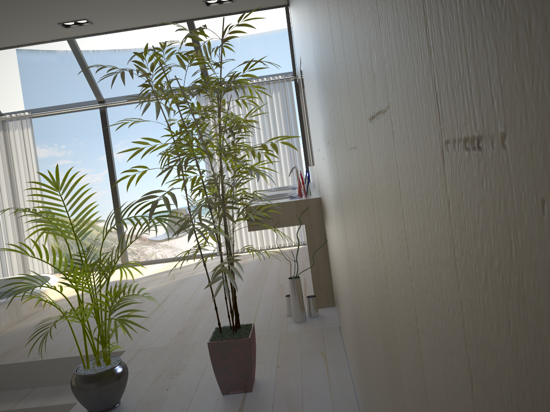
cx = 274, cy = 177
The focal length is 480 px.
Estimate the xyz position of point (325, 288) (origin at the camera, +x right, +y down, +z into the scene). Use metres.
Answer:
(0.35, 0.77, 3.31)

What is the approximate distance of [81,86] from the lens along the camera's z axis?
15260 mm

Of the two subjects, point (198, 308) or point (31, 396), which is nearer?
point (31, 396)

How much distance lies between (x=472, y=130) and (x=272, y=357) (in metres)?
2.51

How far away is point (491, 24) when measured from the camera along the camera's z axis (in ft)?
0.84

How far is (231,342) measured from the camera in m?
2.19

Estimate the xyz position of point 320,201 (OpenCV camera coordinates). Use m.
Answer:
(0.32, 0.17, 3.30)

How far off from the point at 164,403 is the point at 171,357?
1.87 feet

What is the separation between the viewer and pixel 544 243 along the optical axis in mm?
231

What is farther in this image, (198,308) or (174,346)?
(198,308)

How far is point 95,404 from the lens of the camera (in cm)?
215

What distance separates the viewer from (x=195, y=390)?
2.32 metres

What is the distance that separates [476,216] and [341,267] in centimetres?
163

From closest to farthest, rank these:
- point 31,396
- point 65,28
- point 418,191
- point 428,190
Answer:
point 428,190 → point 418,191 → point 31,396 → point 65,28

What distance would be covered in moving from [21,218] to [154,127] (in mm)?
10325

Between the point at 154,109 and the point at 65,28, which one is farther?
the point at 154,109

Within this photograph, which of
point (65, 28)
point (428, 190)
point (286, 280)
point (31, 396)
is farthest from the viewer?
point (65, 28)

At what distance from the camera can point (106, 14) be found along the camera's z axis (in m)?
4.74

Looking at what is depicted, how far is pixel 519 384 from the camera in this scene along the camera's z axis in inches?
11.1

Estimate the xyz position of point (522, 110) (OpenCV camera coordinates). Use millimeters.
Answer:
(122, -33, 234)

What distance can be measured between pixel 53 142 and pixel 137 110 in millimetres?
2794

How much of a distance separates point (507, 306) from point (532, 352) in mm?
32

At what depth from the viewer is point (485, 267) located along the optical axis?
0.31 m
